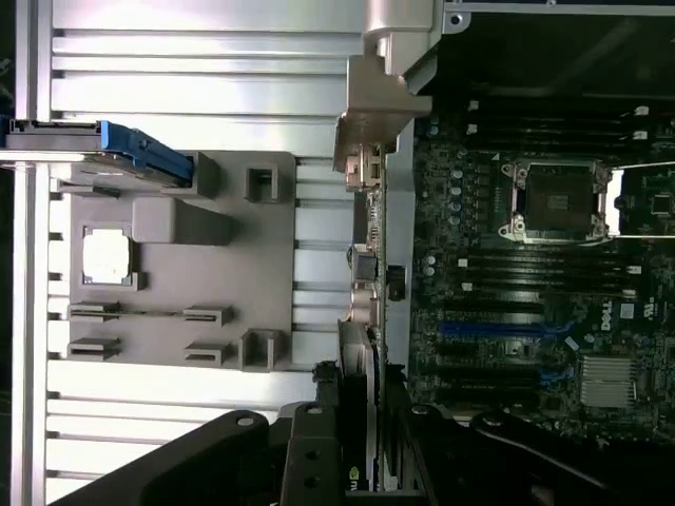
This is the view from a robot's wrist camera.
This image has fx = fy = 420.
The depth at the gpu at (x=363, y=415) is 133 mm.
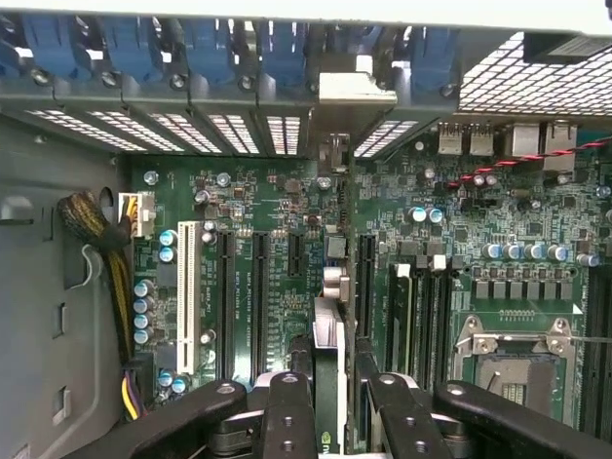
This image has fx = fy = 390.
The depth at the point at (x=248, y=325) is 227 mm.
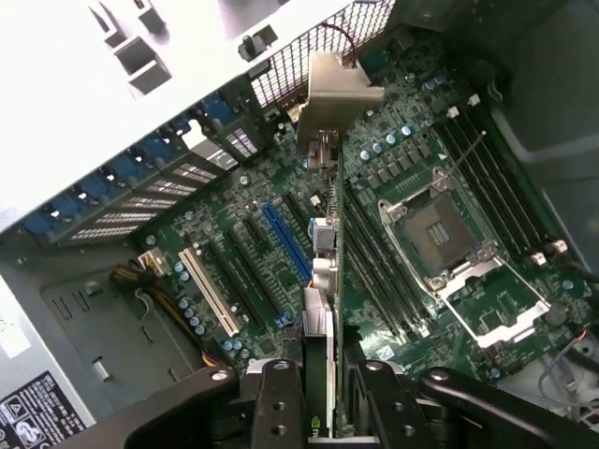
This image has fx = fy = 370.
The depth at the motherboard at (x=450, y=160) is 323 mm.
